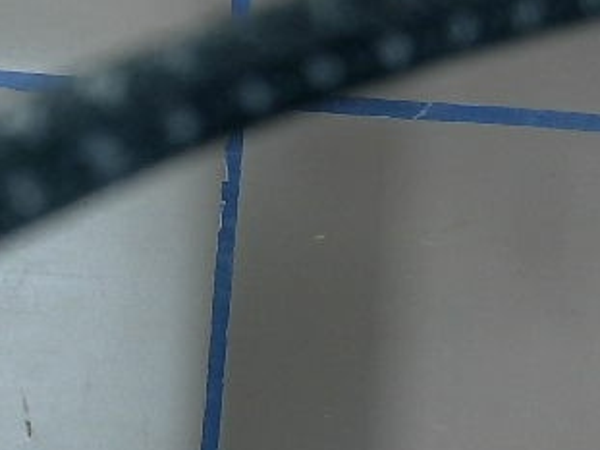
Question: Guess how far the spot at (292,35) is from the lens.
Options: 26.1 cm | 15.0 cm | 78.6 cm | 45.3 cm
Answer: 15.0 cm

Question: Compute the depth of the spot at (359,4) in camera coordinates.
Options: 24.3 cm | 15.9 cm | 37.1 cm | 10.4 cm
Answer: 15.9 cm

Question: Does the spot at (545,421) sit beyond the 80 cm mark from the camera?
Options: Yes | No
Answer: No

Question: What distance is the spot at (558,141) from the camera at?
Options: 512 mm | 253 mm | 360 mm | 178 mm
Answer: 512 mm

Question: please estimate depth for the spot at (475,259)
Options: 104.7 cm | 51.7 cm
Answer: 51.7 cm

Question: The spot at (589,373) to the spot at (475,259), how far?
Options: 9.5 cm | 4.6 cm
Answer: 9.5 cm

